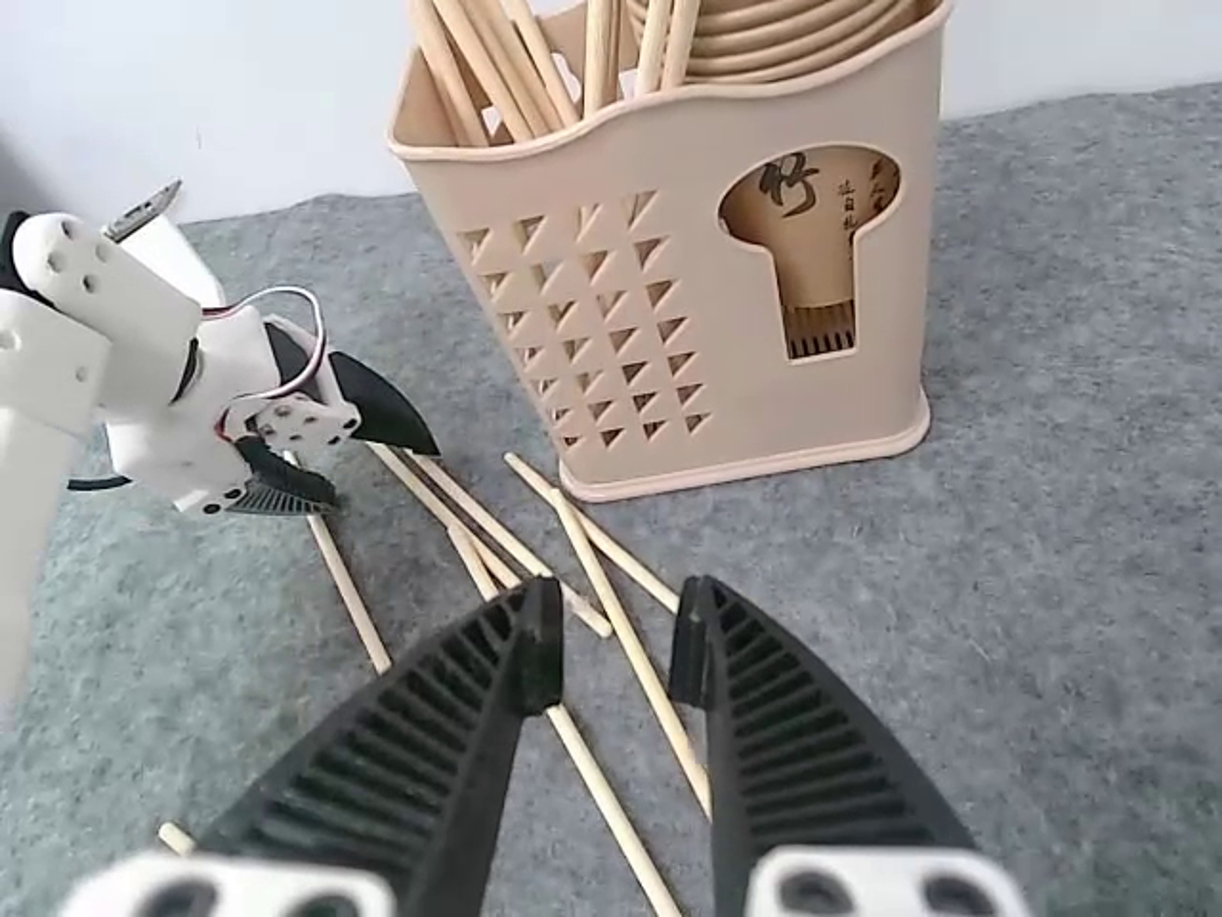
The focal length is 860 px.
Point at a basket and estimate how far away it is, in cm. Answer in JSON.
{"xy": [724, 289], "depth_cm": 25.5}
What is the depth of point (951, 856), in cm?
7.7
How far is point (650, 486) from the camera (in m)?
0.329
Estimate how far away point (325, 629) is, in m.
0.329
